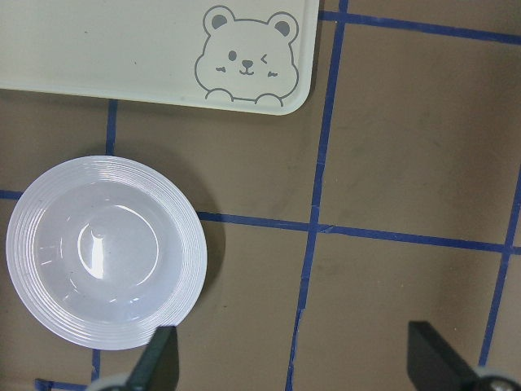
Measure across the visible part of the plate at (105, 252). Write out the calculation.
Physical span ~ 22.2 cm
Edge pixels: (23, 303), (187, 200)
Span in the image = sqrt((187 - 23)**2 + (303 - 200)**2) = 194 px
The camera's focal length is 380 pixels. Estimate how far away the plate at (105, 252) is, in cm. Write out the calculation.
Distance = focal length * physical span / span in the image = 380 * 22.2 / 194 = 43.5 cm
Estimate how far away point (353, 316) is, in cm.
46.6
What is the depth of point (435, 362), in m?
0.12
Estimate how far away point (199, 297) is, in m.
0.46
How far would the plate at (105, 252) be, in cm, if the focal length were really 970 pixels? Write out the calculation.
Distance = focal length * physical span / span in the image = 970 * 22.2 / 194 = 111.0 cm
